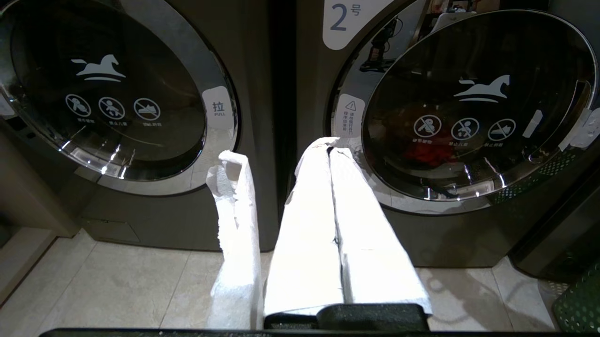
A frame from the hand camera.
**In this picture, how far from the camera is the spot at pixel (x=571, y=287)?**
About 818 millimeters.

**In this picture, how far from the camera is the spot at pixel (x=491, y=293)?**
About 938 millimeters.

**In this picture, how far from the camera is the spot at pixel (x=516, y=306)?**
About 907 millimeters.

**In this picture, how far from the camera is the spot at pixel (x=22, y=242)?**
About 1068 millimeters.

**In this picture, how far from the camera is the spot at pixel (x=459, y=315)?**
About 894 millimeters.

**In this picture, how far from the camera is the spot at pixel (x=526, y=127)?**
About 612 millimeters.

